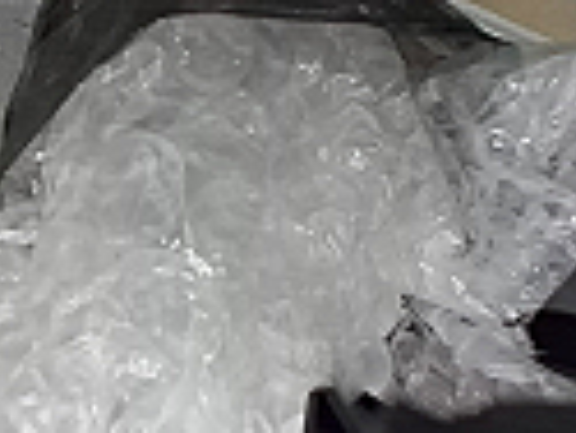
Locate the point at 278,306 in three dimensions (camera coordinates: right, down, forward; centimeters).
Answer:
(-0.3, 2.8, 13.2)

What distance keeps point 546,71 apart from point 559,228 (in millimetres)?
64

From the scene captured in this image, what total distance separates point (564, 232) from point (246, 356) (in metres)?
0.143

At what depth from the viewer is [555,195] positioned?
18.1 centimetres

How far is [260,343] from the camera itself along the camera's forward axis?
0.422 feet

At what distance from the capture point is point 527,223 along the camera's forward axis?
7.28 inches

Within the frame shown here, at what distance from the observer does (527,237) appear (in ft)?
0.608

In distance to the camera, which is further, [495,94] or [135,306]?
[495,94]

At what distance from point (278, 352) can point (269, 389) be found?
0.42 inches

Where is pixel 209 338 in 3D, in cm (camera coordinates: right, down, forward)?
(-2.4, 3.7, 12.4)

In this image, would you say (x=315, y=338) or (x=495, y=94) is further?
(x=495, y=94)

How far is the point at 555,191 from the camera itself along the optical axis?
0.181 metres

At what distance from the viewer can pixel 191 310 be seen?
0.124 meters

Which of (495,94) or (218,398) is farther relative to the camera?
(495,94)

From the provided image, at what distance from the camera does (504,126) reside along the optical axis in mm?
183

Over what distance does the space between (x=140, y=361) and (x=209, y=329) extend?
2.2cm

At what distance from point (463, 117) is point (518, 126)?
22 mm

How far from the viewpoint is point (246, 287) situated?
0.429ft

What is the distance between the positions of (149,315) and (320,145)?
7.9cm

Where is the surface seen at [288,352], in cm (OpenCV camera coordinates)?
(0.0, 4.1, 12.7)

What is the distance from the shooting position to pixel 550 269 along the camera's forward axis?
184 millimetres
